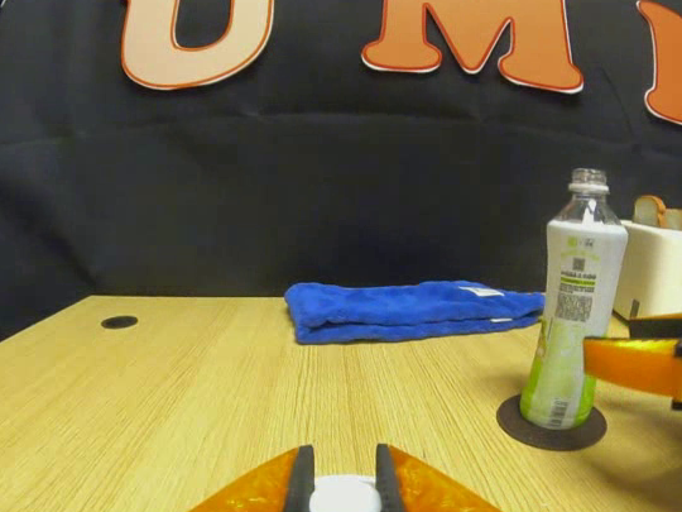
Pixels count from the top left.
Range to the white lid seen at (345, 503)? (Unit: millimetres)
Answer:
Roughly 100 mm from the viewpoint.
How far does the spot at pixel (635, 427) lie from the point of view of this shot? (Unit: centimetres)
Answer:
I'd say 25.1 cm.
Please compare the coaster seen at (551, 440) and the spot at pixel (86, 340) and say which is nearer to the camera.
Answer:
The coaster seen at (551, 440) sits closer.
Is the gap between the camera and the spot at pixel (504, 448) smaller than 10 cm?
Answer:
No.
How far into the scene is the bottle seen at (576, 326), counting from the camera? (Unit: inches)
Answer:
Close to 9.9 in.
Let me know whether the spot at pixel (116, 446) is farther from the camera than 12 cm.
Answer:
Yes.
